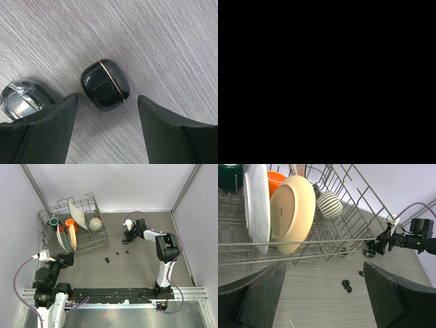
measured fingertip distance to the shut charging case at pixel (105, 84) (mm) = 25
